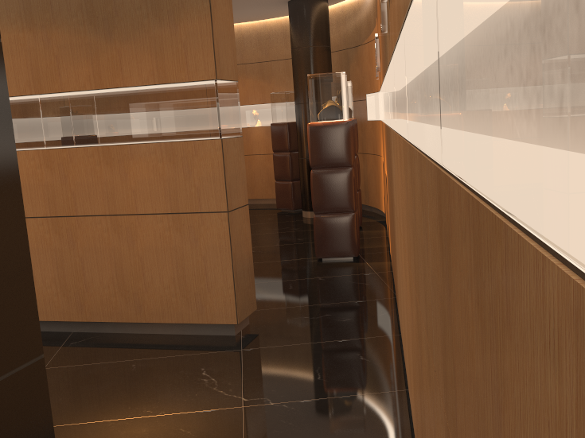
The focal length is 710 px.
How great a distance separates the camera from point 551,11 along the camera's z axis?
48cm

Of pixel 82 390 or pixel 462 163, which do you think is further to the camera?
pixel 82 390

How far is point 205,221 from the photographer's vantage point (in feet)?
16.7

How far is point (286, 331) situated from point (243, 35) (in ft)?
29.0

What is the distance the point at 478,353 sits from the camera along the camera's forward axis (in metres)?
0.89

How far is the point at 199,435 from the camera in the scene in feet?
11.7

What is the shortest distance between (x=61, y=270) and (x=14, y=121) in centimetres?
118

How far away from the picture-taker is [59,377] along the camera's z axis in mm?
4588

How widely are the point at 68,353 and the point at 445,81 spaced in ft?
14.7

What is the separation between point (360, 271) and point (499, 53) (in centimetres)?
643

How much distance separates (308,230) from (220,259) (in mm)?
4788

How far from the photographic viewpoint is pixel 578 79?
43 centimetres

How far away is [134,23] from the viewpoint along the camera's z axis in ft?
16.4

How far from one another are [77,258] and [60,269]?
0.18 m

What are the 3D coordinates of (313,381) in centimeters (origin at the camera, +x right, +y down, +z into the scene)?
(13, 97, 418)

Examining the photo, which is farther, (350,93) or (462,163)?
(350,93)

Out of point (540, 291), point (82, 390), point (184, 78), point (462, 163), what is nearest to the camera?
point (540, 291)

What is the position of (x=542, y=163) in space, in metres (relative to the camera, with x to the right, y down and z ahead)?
(0.19, -0.04, 0.53)

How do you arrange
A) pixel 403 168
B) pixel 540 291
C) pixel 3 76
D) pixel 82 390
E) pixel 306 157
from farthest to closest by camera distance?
1. pixel 306 157
2. pixel 82 390
3. pixel 403 168
4. pixel 3 76
5. pixel 540 291

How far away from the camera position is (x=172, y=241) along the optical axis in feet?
17.0

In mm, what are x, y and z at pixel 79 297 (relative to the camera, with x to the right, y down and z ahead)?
(-1648, 610, 5496)

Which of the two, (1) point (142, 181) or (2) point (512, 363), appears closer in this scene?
(2) point (512, 363)

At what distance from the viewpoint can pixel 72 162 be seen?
5.33 meters
